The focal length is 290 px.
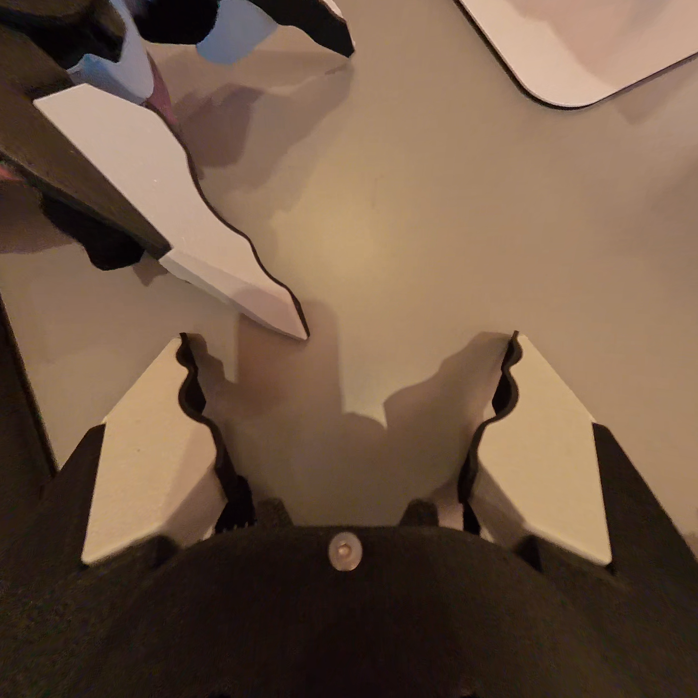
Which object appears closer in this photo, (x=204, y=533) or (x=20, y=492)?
(x=204, y=533)

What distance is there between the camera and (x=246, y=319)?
5.69 inches

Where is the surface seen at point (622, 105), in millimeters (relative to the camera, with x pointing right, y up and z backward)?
(151, 134, -162)

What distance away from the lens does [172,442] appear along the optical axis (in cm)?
7.2

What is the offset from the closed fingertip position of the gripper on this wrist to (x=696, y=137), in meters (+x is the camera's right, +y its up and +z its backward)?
(0.187, 0.099, -0.006)

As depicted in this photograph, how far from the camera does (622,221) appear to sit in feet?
0.496

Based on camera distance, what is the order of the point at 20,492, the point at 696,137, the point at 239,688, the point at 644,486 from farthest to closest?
the point at 696,137 > the point at 20,492 > the point at 644,486 > the point at 239,688

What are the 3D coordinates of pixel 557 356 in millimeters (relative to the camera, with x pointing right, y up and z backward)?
(100, -4, -140)

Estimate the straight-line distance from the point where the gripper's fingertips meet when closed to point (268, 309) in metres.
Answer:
0.047

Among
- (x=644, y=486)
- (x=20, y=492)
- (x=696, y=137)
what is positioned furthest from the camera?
(x=696, y=137)

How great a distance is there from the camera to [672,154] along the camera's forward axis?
0.157 metres

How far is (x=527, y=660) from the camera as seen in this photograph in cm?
3.9

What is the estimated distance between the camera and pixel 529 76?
162 mm

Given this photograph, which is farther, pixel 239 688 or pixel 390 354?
pixel 390 354

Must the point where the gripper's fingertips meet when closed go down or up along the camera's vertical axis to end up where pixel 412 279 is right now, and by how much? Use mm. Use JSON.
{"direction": "up", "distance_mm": 20}

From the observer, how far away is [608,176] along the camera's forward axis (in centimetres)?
15.5

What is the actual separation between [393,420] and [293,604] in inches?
3.83

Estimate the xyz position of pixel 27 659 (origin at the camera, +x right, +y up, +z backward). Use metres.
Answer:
(-0.045, -0.044, -0.041)

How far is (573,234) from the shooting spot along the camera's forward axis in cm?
15.0

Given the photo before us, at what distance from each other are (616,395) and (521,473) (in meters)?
0.112

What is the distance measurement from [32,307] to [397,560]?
199 millimetres

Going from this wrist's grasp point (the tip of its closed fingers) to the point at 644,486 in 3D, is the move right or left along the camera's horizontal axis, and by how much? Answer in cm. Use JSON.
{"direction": "right", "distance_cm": 6.4}

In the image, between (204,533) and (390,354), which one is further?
(390,354)

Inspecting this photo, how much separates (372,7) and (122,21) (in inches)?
6.52

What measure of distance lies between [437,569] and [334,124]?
0.198 m

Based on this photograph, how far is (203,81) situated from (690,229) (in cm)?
27.3

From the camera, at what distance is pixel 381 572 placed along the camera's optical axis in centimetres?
4.7
